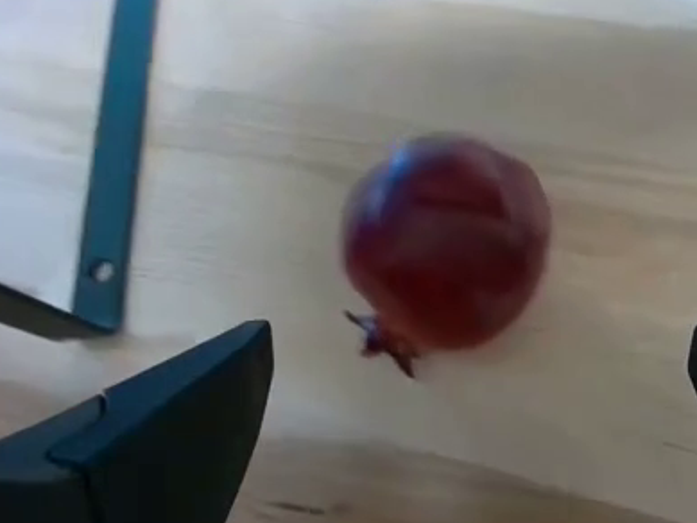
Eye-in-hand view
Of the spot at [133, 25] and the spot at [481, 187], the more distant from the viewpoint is the spot at [133, 25].
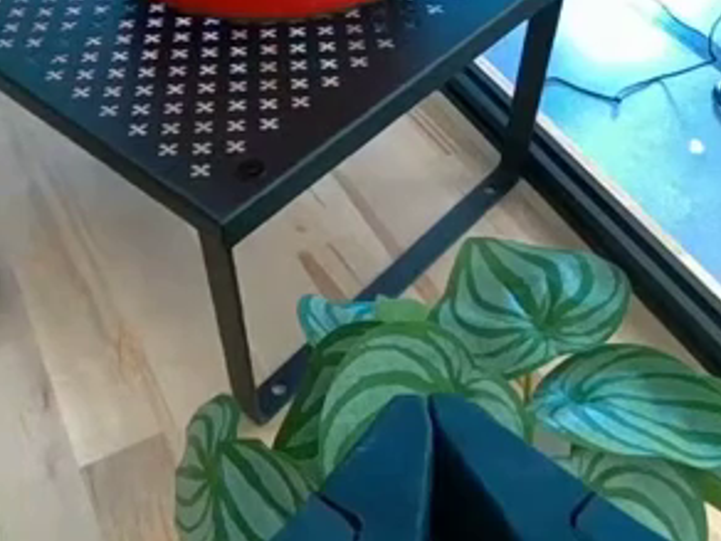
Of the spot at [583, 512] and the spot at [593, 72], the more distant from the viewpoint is the spot at [593, 72].
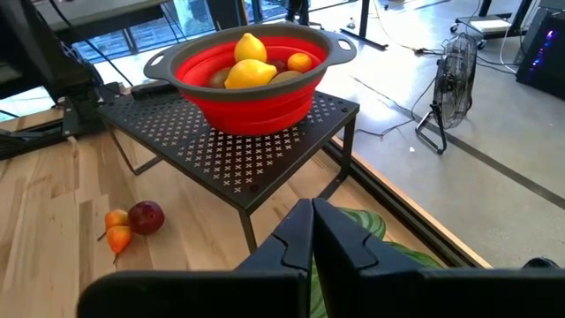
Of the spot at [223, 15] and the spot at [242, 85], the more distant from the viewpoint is the spot at [223, 15].
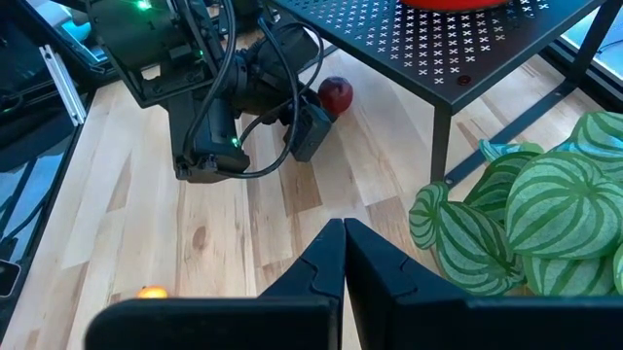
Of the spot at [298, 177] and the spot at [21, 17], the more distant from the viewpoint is the spot at [21, 17].
